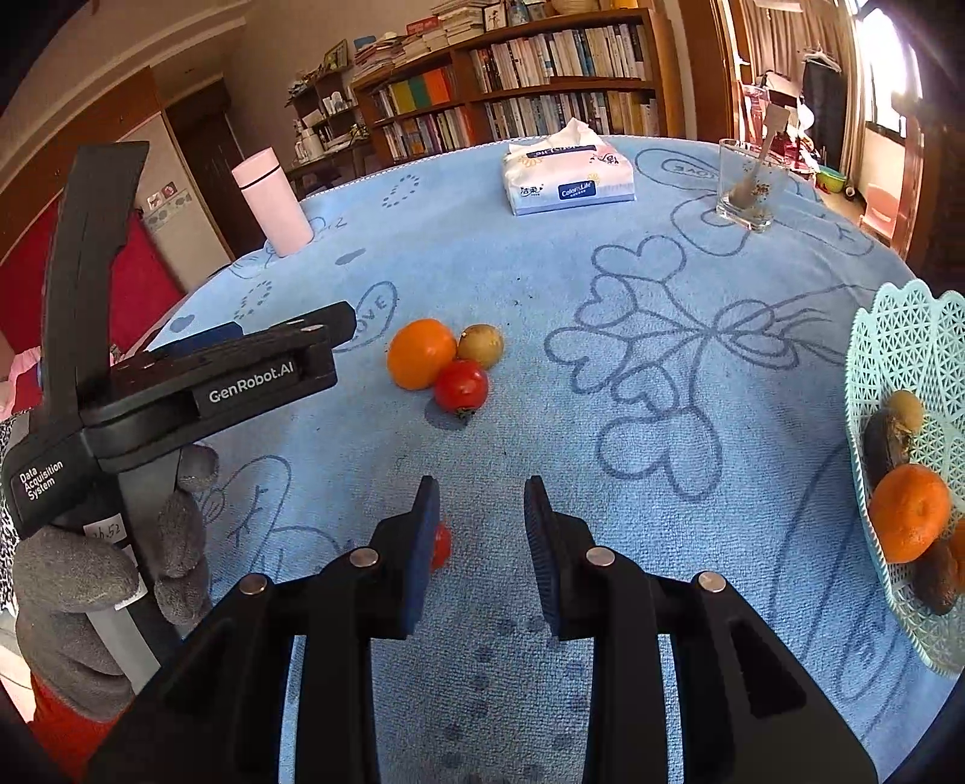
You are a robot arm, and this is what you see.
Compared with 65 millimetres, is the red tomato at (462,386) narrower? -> yes
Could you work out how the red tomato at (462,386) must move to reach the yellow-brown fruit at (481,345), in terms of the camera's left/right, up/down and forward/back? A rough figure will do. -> 10 millimetres to the right; 22 millimetres up; 13 millimetres forward
